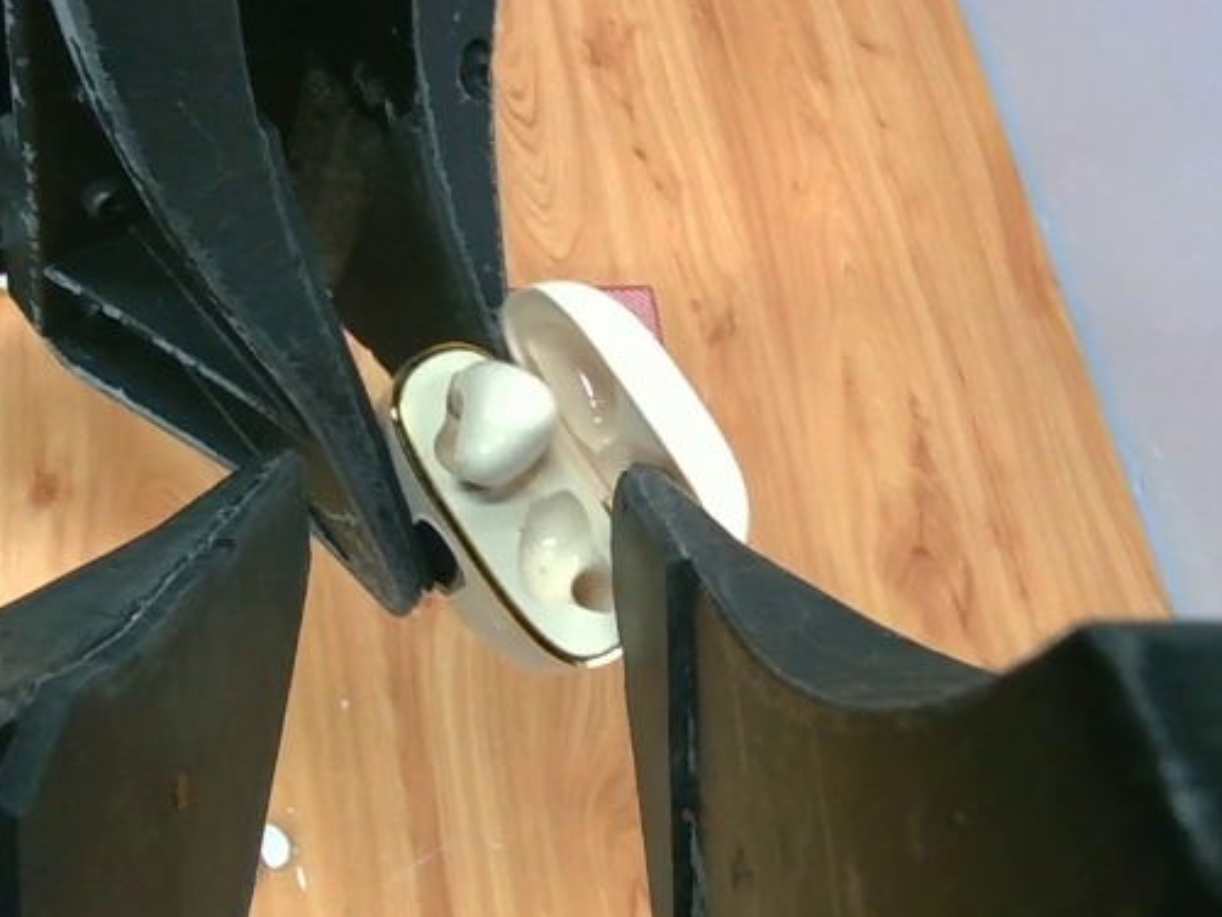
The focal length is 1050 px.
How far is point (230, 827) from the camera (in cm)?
10.5
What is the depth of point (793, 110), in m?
0.649
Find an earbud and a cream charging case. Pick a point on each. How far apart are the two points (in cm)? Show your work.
Earbud: pixel (491, 440), depth ≈ 15.1 cm
Cream charging case: pixel (520, 528), depth ≈ 15.4 cm
Difference across the image ≈ 1.4 cm
Depth difference = 15.4 − 15.1 = 0.3 cm
Distance = √(difference across the image² + depth difference²) = √(1.4² + 0.3²) = 1.4 cm
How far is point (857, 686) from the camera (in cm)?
6.7
